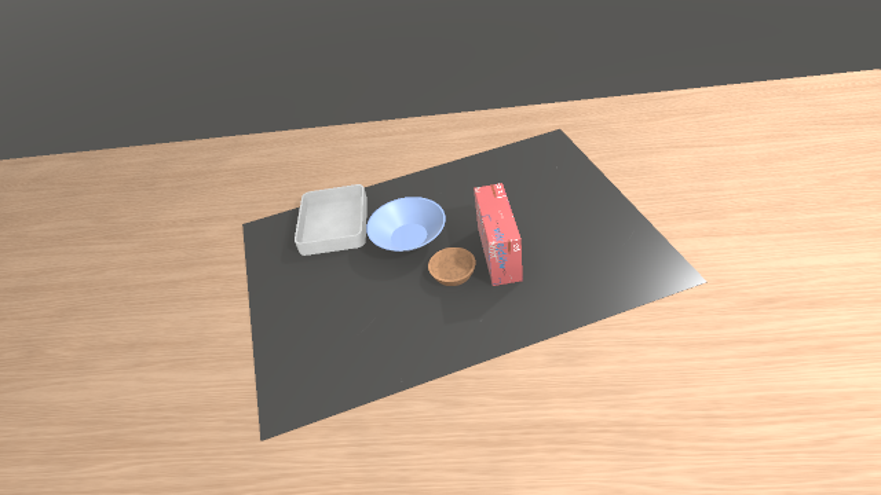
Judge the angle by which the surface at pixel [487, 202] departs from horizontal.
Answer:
about 0°
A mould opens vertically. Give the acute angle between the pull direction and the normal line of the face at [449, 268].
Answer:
about 0°
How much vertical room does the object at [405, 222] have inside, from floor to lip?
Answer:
about 2 cm
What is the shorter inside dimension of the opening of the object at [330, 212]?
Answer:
about 8 cm
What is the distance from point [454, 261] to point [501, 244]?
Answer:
about 9 cm
